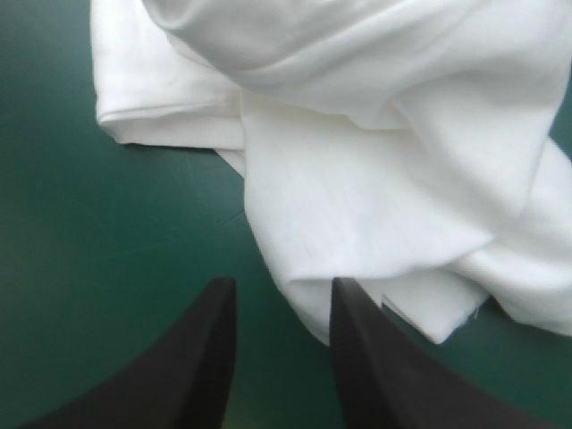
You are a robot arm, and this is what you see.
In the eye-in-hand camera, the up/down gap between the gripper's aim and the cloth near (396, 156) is 2.7 cm up.
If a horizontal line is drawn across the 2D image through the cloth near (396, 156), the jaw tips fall below it.
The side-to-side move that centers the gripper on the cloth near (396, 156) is 4.0 cm to the right.
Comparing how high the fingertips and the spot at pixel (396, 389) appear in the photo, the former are higher.
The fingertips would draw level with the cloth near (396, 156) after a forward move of 5.4 cm.
